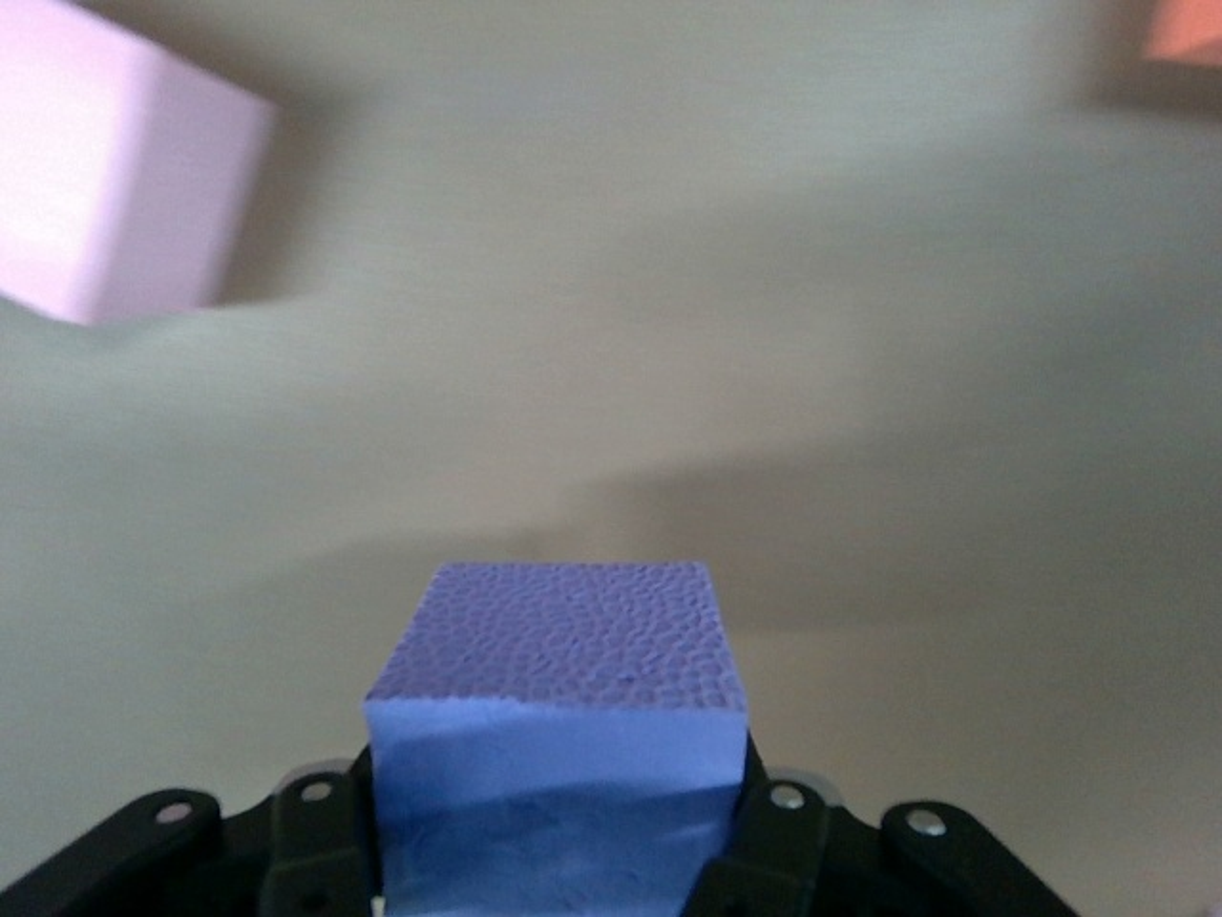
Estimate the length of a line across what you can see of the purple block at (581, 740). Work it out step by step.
Real size ≈ 5.7 cm
Edges: (371, 740), (745, 740)
Apparent size = 745 - 371 = 374 px
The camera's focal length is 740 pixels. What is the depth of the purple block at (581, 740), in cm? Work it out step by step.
Depth = focal length × real size / apparent size = 740 × 5.7 / 374 = 11.3 cm
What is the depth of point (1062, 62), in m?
0.211
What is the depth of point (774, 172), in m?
0.217
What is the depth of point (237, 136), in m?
0.198
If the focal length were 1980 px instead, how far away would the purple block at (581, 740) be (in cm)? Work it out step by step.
Depth = focal length × real size / apparent size = 1980 × 5.7 / 374 = 30.2 cm
